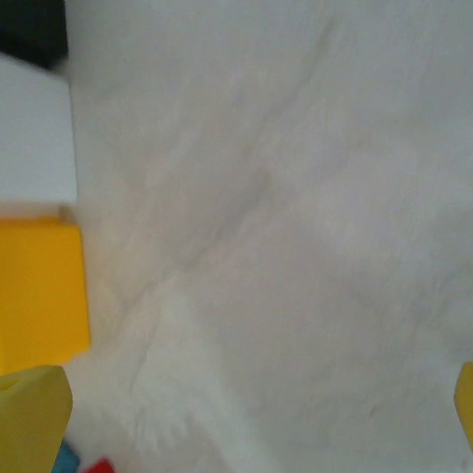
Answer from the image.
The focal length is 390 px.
tool tip to the yellow-orange bin located at 25,296 along axis (inches) = 6.0
the yellow-orange bin located at 25,296 side relative to gripper (left/right) = left
lateral correction for the black bin located at 14,25 (inches; count left as positive) = 7.0
fingertip-to-white bin located at 19,147 distance (inches) = 10.5
shift to point the gripper at the blue brick located at 66,458 (inches; use signs: + is left and down) = (6.1, 8.8)
